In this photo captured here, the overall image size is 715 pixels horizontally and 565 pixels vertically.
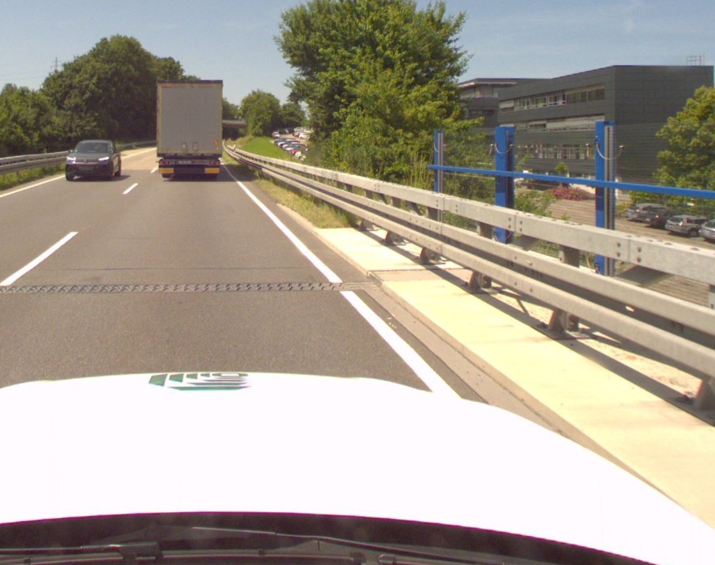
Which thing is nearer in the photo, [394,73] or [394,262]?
[394,262]

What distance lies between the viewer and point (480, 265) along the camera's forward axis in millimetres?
5726

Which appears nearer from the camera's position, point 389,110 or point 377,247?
point 377,247

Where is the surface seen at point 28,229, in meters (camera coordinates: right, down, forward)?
(-5.72, -0.75, 9.86)

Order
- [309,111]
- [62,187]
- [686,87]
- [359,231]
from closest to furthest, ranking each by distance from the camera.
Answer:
1. [359,231]
2. [62,187]
3. [309,111]
4. [686,87]

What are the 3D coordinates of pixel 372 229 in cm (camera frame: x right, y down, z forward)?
(20, -81, 1003)

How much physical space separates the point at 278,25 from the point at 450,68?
855cm

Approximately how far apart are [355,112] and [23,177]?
46.1 ft

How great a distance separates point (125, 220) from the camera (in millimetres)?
11238

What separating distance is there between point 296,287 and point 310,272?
29.0 inches

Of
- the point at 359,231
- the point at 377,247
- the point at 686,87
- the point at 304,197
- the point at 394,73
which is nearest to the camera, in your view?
the point at 377,247

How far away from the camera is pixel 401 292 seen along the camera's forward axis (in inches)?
243

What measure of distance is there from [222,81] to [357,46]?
8.99 metres

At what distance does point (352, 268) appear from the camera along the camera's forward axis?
737 cm

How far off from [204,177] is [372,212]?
16.8 m

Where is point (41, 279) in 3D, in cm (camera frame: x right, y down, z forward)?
(-338, 7, 620)

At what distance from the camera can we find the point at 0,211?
1221 cm

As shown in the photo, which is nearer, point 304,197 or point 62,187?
point 304,197

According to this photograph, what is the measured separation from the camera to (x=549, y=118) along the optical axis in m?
83.4

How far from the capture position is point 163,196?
16.3 metres

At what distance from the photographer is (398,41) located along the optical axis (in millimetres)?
25863

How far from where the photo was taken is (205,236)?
9.60 meters

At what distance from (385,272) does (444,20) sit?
949 inches
